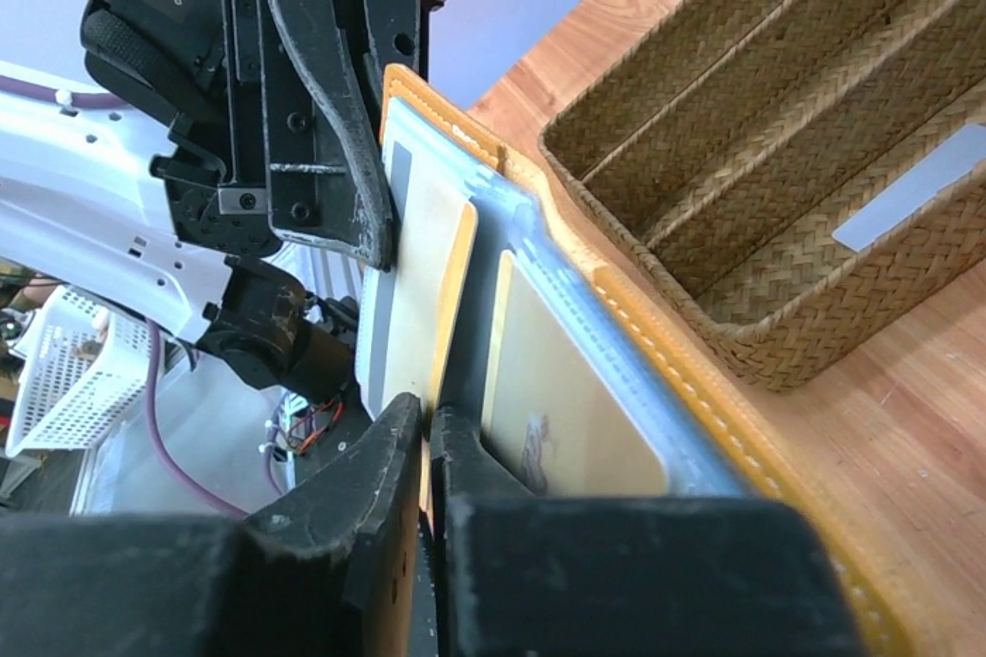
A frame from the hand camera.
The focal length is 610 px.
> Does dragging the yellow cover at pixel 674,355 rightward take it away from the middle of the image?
Yes
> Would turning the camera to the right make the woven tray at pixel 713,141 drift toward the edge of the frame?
No
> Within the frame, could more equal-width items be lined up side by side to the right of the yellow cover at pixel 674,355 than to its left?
No
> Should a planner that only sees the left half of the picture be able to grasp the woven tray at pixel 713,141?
No
